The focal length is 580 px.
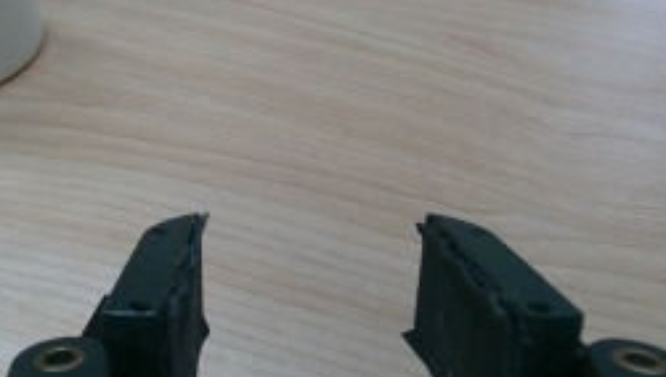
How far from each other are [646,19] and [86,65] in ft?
0.820

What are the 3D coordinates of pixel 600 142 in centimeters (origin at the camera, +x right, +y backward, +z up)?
(9.8, -22.8, 1.7)

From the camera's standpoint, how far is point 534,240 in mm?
195

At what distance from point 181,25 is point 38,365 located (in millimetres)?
222

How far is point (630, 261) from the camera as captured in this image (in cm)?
19.2

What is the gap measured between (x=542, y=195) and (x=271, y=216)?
93mm

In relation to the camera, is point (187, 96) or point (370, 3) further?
point (370, 3)

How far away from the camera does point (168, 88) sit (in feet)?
0.761

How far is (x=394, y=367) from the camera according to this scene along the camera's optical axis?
16.2 cm

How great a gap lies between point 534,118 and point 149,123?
0.148m

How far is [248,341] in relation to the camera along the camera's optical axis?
0.163 meters

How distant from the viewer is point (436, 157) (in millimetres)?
216

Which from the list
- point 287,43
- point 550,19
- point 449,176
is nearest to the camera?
point 449,176

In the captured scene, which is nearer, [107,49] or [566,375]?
[566,375]

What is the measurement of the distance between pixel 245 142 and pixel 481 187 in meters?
0.086

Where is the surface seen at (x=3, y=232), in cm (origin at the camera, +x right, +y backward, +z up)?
(-11.0, -18.0, -1.4)

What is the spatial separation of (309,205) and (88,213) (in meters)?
0.075

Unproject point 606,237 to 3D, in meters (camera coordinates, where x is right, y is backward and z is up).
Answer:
(0.087, -0.198, -0.016)

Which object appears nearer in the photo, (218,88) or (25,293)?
(25,293)

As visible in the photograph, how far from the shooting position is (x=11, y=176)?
0.196m

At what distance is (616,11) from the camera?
286 mm

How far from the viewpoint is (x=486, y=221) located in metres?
0.199

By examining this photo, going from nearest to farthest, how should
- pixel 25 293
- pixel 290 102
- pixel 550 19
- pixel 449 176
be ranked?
pixel 25 293, pixel 449 176, pixel 290 102, pixel 550 19
